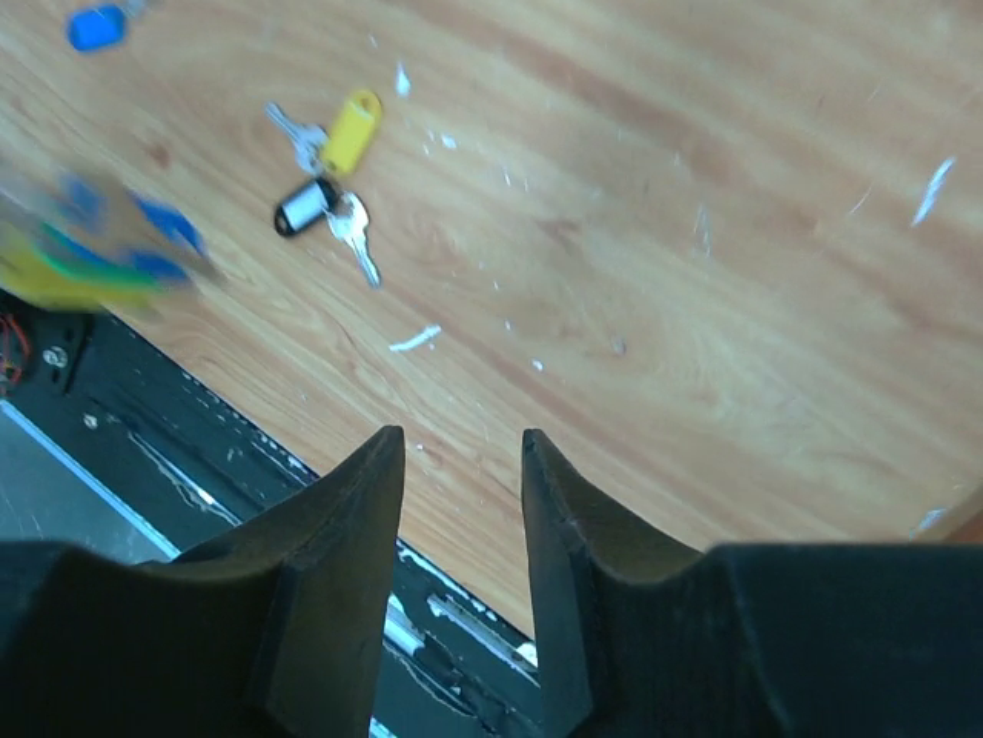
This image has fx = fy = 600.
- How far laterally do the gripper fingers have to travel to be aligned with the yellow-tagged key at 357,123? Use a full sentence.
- The side offset from the fingertips to the yellow-tagged key at 357,123 works out to 2.5 inches left.
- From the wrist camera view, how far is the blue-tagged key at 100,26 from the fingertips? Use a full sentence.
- The blue-tagged key at 100,26 sits 15.8 inches from the gripper's fingertips.
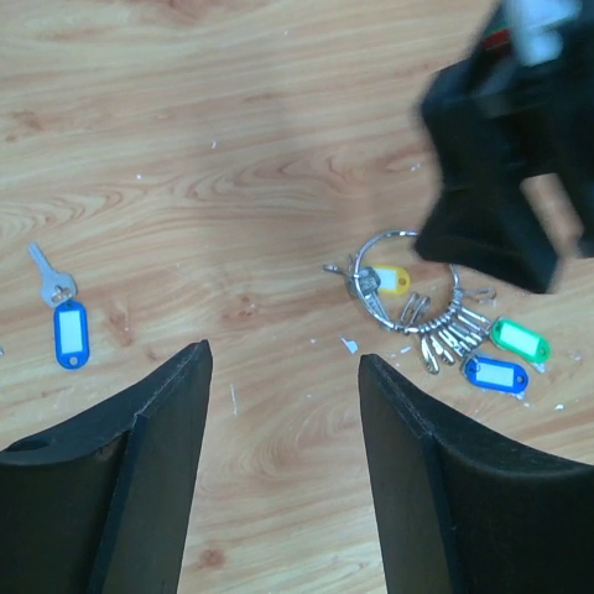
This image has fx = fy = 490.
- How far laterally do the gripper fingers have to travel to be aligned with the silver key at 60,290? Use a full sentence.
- The side offset from the fingertips to the silver key at 60,290 works out to 6.4 inches left.
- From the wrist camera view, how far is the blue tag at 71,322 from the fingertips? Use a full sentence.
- The blue tag at 71,322 sits 9.6 inches from the gripper's fingertips.
